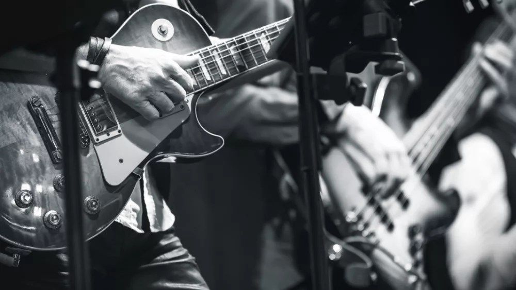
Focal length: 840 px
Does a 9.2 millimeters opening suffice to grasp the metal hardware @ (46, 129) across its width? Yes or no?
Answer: No
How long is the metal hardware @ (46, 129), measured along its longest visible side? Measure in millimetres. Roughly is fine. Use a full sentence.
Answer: The span of the metal hardware @ (46, 129) along its longest direction is 100 millimeters.
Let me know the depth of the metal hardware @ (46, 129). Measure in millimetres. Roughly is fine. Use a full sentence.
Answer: The distance from the camera to the metal hardware @ (46, 129) comes out to 1174 millimeters.
